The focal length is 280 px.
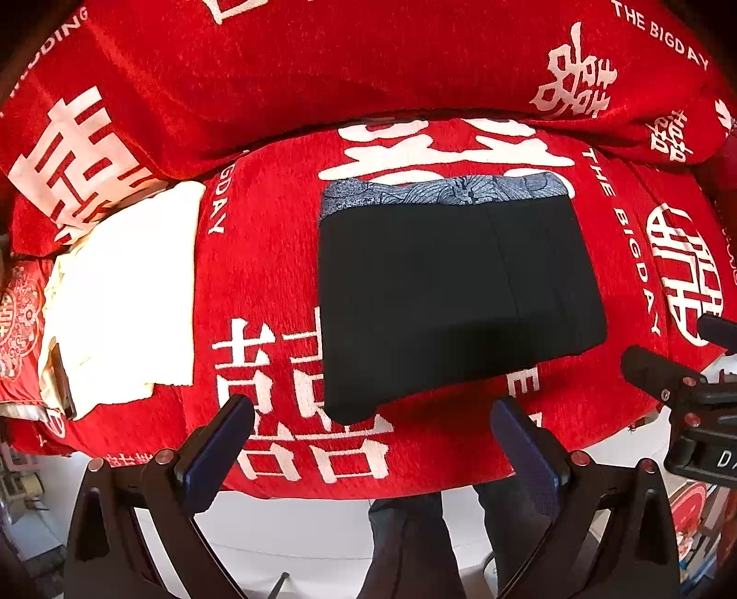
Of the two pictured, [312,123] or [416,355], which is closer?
[416,355]

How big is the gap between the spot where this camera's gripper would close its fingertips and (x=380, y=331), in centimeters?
9.4

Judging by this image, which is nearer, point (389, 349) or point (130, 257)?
point (389, 349)

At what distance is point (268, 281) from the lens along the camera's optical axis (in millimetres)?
318

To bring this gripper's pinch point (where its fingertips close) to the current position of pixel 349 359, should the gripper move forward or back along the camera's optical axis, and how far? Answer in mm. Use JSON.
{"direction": "forward", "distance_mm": 92}

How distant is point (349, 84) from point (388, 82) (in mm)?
49

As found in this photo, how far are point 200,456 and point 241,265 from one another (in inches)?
11.78

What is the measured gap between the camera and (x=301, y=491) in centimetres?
30.4

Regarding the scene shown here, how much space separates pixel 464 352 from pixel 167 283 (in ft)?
1.284

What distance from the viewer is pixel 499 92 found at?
0.280 meters

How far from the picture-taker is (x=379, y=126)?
0.356 meters

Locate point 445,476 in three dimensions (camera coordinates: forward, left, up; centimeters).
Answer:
(28.8, -9.0, -19.5)

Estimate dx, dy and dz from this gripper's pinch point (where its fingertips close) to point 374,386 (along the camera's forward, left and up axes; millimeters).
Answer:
(88, -3, -23)

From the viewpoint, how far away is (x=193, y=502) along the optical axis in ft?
0.190

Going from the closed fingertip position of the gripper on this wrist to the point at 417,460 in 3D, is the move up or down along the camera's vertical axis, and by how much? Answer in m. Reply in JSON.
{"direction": "down", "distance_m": 0.130}

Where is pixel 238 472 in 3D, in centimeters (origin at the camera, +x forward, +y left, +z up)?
(30.1, 17.4, -21.1)

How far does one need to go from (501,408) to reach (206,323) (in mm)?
342

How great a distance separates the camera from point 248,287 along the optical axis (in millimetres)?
320

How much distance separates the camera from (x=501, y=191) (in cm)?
24.0

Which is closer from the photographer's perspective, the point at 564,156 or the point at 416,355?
the point at 416,355

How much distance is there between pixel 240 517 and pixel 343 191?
1130 mm

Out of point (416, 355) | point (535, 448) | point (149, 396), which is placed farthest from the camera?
point (149, 396)

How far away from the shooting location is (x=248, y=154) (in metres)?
0.374

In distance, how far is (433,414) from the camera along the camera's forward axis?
0.281 meters

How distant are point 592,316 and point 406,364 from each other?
185 mm

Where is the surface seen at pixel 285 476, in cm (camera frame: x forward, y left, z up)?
(29.8, 10.5, -20.3)

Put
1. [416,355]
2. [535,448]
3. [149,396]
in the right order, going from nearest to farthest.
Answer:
1. [535,448]
2. [416,355]
3. [149,396]
